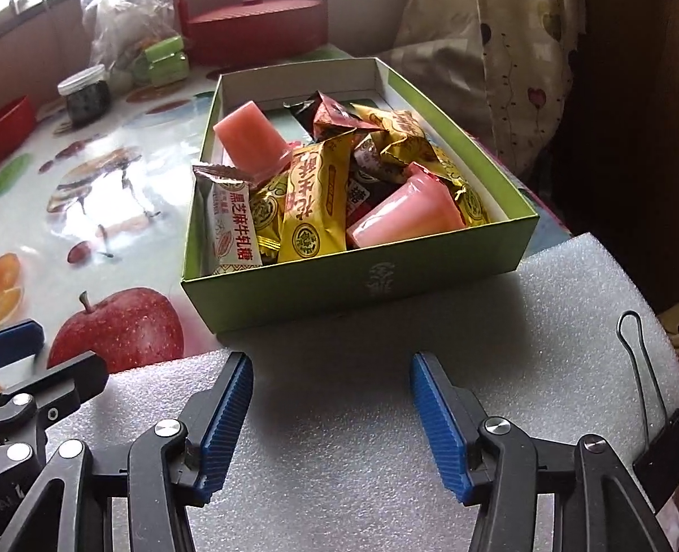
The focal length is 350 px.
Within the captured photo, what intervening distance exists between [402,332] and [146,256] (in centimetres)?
14.2

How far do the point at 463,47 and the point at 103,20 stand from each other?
1.977ft

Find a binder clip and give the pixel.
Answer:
[652, 405]

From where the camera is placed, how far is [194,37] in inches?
15.18

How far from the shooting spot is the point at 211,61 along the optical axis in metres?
0.41

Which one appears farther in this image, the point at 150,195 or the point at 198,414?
the point at 150,195

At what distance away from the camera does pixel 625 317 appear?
0.436 feet

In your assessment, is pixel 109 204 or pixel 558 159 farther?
pixel 558 159

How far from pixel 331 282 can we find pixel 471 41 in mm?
629

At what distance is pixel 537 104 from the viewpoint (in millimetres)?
501

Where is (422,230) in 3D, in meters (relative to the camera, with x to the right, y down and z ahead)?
(0.033, -0.018, 0.134)

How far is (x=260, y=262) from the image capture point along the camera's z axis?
0.15 meters

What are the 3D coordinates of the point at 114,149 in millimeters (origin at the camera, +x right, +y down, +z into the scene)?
(-210, -118, 260)

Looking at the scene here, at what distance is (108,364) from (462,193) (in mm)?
182

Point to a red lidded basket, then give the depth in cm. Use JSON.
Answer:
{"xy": [254, 20], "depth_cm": 36.0}

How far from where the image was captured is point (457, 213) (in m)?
0.13

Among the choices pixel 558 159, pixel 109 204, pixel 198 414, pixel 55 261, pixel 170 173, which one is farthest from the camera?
pixel 558 159

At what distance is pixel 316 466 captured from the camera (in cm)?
10.6

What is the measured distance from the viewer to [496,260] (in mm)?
145

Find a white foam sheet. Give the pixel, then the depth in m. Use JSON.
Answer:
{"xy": [387, 450], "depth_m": 0.109}

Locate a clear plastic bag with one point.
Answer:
[130,14]

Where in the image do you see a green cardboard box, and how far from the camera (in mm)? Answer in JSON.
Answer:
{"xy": [364, 280], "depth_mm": 133}
